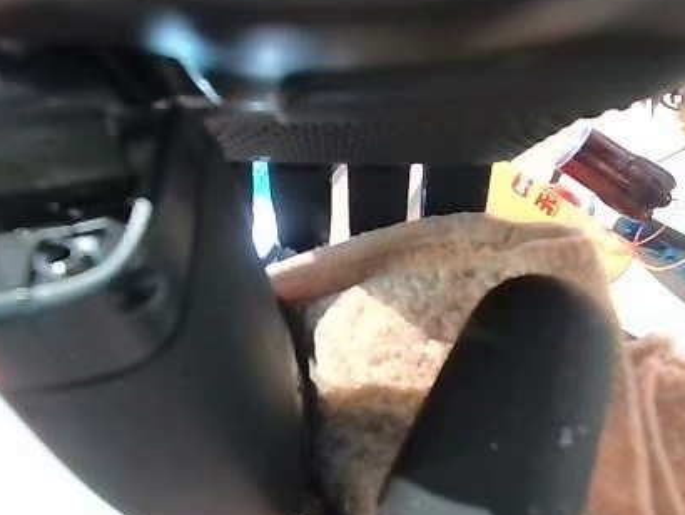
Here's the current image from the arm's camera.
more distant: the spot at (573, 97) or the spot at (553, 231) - The spot at (553, 231).
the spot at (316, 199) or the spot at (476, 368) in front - The spot at (476, 368).
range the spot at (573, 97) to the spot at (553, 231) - 1.6 inches.
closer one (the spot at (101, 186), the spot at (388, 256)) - The spot at (101, 186).
